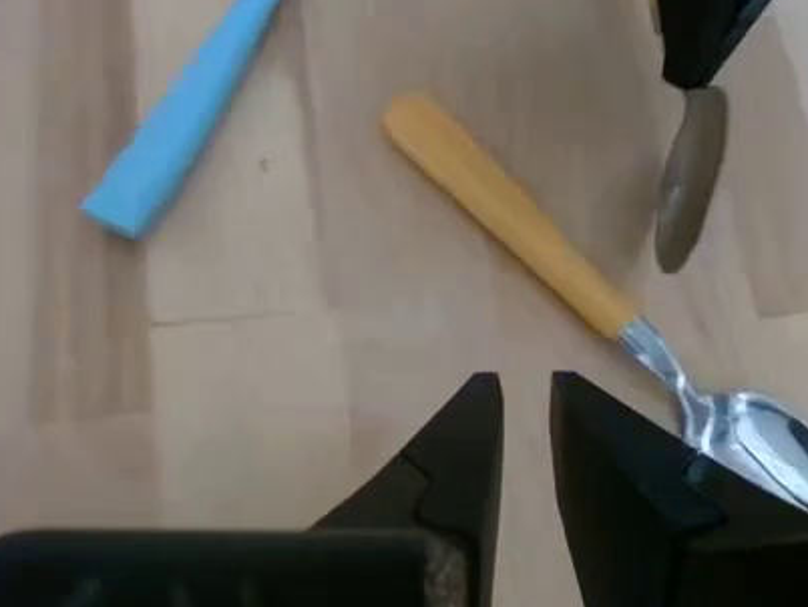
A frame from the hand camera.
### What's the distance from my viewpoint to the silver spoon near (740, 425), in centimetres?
19.0 cm

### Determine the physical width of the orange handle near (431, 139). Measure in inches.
0.6 in

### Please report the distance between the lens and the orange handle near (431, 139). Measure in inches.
7.5 in

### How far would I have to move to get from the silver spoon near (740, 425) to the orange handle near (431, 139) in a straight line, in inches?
4.8 in

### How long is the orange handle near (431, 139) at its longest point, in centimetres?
9.5 cm

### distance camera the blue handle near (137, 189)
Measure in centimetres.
16.1 cm

